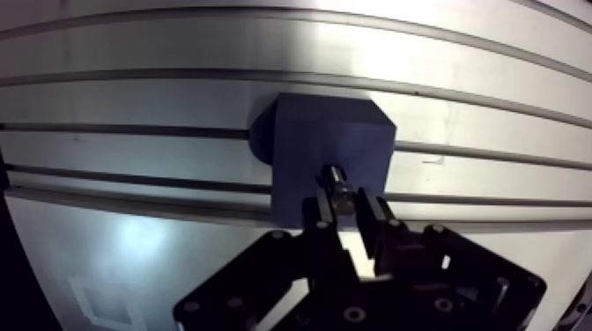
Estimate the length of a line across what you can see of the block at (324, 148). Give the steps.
Physical size ~ 8.2 cm
Endpoints: (270, 166), (395, 126)
Size in pixels = sqrt((395 - 270)**2 + (166 - 126)**2) = 131 px
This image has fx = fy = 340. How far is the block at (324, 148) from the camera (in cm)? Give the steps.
Depth = focal length * physical size / size in pixels = 340 * 8.2 / 131 = 21.3 cm
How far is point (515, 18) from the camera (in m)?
0.221
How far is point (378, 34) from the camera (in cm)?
23.9
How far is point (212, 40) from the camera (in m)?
0.244
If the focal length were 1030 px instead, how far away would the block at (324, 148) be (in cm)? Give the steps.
Depth = focal length * physical size / size in pixels = 1030 * 8.2 / 131 = 64.5 cm
